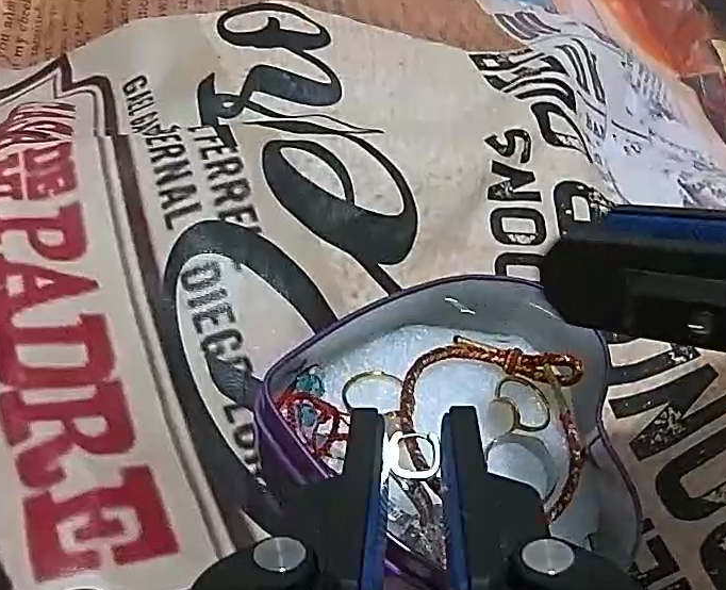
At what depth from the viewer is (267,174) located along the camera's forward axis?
8.81 inches

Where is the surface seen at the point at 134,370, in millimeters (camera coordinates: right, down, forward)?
(-67, 22, 182)

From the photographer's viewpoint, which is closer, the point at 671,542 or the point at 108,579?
the point at 108,579

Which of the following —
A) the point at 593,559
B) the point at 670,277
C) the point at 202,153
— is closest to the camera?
the point at 593,559

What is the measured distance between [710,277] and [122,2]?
336 millimetres

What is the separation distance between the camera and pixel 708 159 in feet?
1.16

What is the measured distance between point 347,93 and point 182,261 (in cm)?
13.1

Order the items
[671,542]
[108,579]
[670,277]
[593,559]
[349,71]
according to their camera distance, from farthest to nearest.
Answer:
1. [349,71]
2. [671,542]
3. [108,579]
4. [670,277]
5. [593,559]

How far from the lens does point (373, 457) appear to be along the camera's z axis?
106 mm

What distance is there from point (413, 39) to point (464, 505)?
0.989 feet

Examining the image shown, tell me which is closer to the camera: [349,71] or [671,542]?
[671,542]

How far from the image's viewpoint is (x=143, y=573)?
0.461 ft

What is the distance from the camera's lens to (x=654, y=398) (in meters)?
0.21

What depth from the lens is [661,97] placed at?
39.3 centimetres

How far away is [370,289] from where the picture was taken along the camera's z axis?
0.732 feet

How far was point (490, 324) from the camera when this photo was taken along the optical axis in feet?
0.64

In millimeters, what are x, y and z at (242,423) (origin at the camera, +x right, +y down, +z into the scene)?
(-35, 37, 186)

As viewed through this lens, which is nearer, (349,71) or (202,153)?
(202,153)

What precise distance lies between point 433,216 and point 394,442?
0.332ft

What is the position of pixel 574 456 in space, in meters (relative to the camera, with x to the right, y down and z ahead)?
(0.057, 0.045, 0.169)

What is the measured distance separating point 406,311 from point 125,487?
91 mm

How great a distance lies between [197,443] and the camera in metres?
0.18

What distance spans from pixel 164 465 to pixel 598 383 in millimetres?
124
